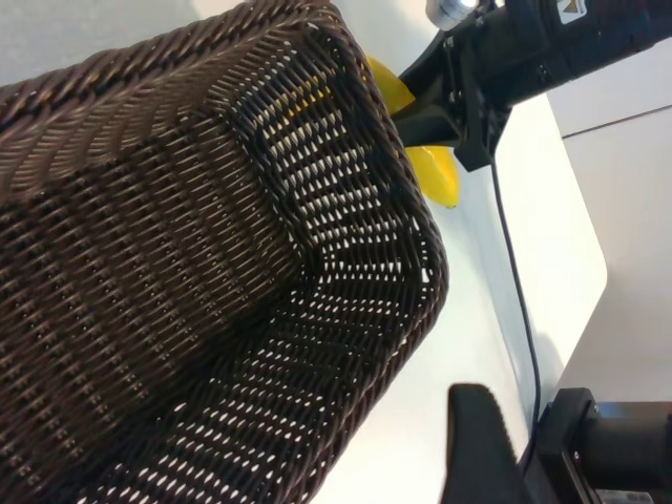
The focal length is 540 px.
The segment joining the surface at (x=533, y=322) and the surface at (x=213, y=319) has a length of 0.43 m.
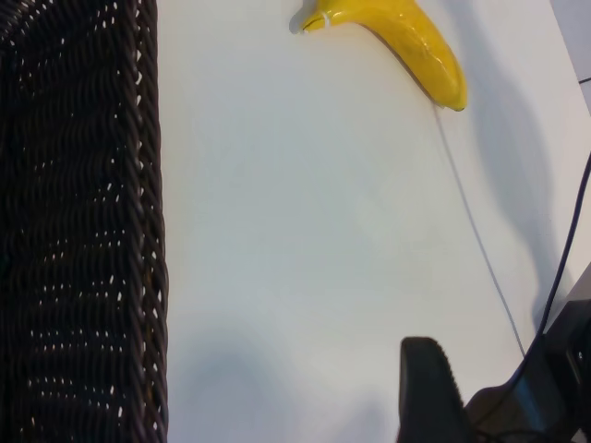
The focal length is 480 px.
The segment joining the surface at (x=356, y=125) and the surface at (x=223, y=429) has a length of 0.23 m.
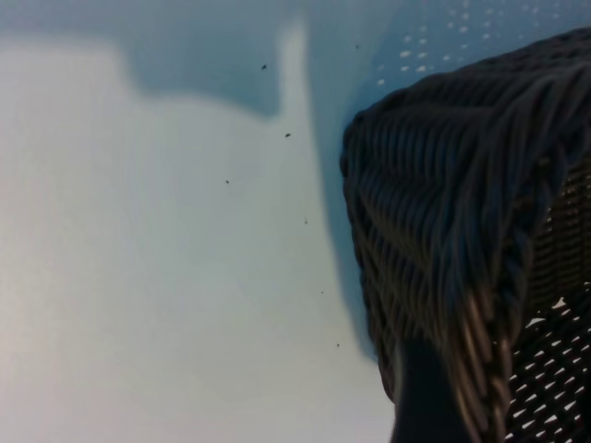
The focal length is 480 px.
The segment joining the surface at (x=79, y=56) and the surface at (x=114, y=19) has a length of 0.01 m.
